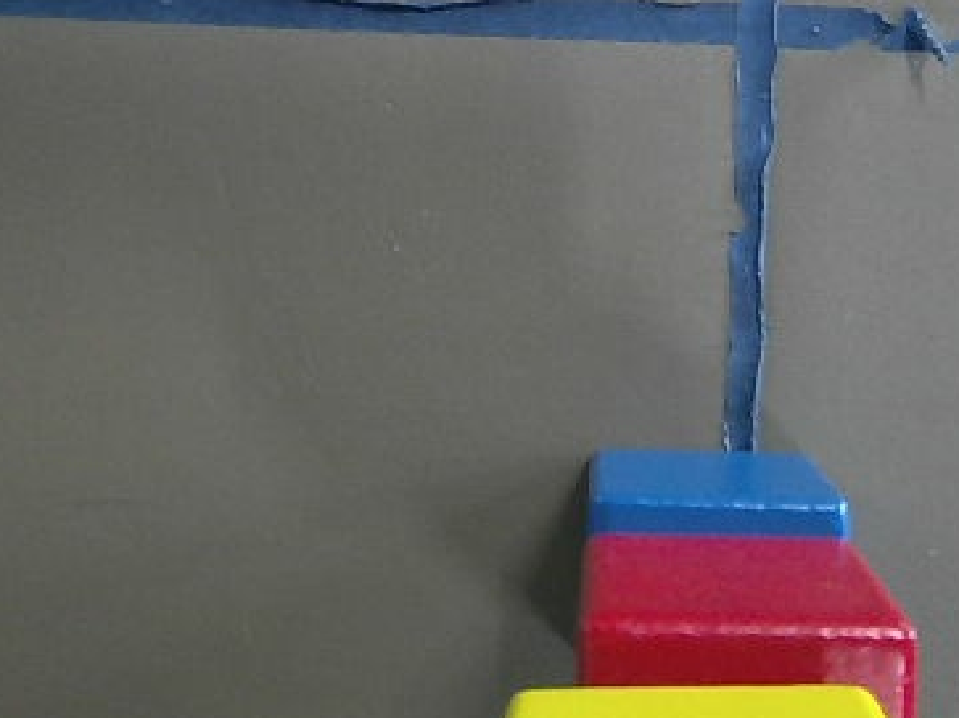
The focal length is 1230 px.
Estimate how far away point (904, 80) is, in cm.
28.5
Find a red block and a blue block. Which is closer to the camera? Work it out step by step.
Red block: pixel (677, 605), depth: about 19.4 cm
Blue block: pixel (648, 492), depth: about 24.0 cm
Compare the depths: 19.4 < 24.0
Closer: red block
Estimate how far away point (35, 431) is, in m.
0.278
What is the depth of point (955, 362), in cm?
28.5
